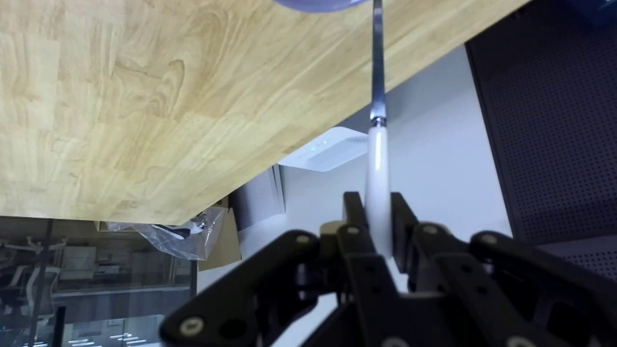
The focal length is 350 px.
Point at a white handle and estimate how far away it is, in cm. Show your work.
Location: (378, 206)
Opposite edges: (365, 193), (390, 192)
Span in the image = √((390 - 365)² + (193 - 192)²) = 25 px
Real span ≈ 1.1 cm
Distance = focal length × real span / span in the image = 350 × 1.1 / 25 = 15.4 cm
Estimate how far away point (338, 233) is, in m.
0.128
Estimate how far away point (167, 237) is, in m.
2.151
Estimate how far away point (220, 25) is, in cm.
36.0
